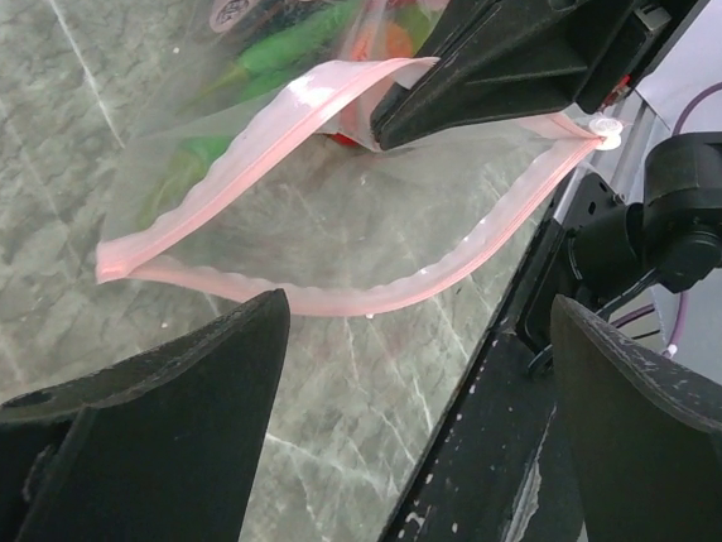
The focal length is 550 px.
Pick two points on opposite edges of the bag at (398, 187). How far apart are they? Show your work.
Actual span ≈ 20.8 cm
Endpoints: (115, 187), (553, 187)
Apparent span = 553 - 115 = 438 px
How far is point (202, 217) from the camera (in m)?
0.166
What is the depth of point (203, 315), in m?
0.262
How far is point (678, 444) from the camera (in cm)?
6.8
